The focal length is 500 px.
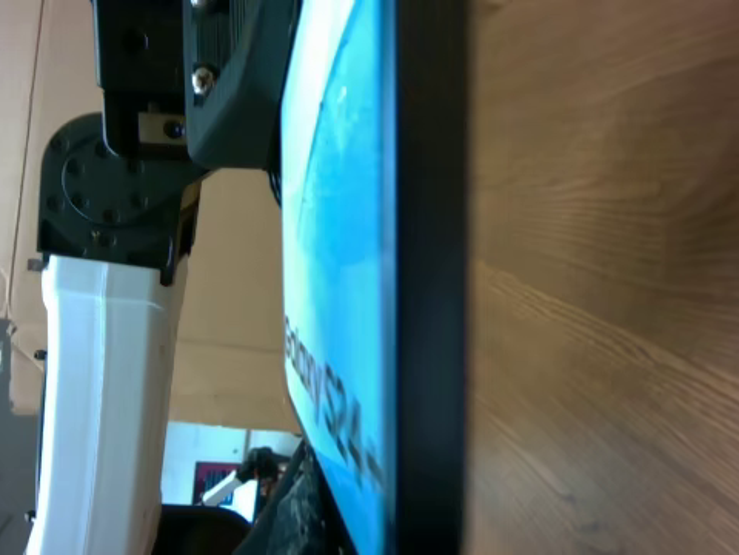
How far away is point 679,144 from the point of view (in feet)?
1.261

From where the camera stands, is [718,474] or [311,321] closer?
[311,321]

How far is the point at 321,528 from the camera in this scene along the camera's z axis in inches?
2.37

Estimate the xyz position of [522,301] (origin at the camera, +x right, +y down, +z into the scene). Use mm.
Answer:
(178, 28, 586)

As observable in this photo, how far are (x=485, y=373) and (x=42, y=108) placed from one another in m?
0.793

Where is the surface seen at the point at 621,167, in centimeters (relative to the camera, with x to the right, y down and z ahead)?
(22.4, -9.8, 44.7)

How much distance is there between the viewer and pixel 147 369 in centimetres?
24.6

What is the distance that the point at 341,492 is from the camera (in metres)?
0.061

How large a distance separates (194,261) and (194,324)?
112mm

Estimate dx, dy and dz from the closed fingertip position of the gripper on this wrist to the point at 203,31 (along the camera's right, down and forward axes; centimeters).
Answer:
(-3.9, -9.6, 2.8)

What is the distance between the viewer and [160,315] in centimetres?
24.3

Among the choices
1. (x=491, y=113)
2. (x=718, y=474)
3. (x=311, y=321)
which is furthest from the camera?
(x=491, y=113)

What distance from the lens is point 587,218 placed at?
48.5 cm

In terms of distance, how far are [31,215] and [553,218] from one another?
794 millimetres

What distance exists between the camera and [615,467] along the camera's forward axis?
1.343 feet

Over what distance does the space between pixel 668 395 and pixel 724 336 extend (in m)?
0.062

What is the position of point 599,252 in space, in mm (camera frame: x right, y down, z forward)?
(211, -23, 461)

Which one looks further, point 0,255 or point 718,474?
point 0,255

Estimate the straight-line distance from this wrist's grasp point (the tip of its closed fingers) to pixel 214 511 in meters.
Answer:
0.310

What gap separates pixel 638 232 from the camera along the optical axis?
41.6cm

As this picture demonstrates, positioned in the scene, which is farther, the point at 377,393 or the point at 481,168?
the point at 481,168

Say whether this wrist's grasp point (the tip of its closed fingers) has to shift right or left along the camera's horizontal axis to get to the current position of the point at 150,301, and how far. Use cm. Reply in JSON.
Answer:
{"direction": "left", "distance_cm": 10.3}

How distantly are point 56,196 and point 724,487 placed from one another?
1.342ft

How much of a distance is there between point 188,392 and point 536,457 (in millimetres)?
619

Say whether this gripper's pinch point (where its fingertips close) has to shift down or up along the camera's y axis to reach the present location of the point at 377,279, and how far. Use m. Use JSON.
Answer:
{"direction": "up", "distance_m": 0.034}

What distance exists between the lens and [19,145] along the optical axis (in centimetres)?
78.6

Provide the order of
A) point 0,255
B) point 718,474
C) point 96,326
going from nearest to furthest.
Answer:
point 96,326, point 718,474, point 0,255
